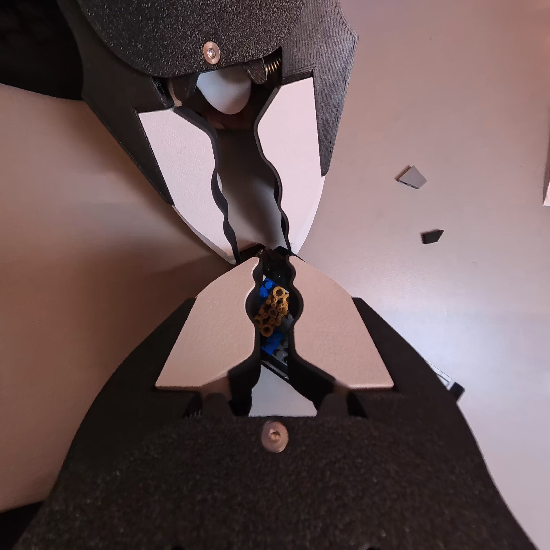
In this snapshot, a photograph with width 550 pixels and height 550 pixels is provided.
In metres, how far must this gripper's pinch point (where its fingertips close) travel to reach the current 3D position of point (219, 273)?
0.051

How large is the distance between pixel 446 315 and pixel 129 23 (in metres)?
0.237

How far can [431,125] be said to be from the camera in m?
0.176

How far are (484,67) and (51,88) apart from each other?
316mm

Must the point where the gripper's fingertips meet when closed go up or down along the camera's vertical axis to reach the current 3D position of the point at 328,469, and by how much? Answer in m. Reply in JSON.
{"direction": "down", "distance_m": 0.046}

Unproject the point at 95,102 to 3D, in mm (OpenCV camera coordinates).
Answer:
(-70, -67, 90)

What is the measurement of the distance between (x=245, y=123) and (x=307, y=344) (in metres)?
0.141

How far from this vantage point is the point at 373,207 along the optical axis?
6.92 inches

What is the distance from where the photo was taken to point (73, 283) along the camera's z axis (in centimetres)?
17.0

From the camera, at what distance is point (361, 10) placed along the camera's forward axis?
0.172 meters

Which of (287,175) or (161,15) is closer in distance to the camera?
(161,15)

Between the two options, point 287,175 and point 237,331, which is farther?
point 287,175

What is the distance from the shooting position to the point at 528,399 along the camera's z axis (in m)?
0.183

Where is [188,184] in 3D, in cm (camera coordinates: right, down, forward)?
(-4.3, -4.5, 11.4)

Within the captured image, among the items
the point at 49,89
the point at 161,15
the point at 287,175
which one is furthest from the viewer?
the point at 49,89

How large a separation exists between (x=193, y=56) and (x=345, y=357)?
114mm

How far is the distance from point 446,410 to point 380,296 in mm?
127

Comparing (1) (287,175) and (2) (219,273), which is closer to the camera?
(1) (287,175)

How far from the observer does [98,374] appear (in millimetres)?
172

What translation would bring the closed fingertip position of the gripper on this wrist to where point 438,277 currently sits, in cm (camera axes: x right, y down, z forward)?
(12.7, 1.0, 3.4)

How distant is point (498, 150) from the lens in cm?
17.8

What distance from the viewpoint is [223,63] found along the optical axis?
0.083m

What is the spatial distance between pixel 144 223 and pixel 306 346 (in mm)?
156

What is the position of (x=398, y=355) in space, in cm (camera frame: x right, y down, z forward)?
(3.8, 2.5, 7.2)

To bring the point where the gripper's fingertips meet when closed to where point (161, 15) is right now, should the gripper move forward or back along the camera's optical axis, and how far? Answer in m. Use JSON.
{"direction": "back", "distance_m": 0.070}

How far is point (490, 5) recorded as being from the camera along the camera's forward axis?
0.573ft

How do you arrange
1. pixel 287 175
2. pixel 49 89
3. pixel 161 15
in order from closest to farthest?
pixel 161 15 < pixel 287 175 < pixel 49 89
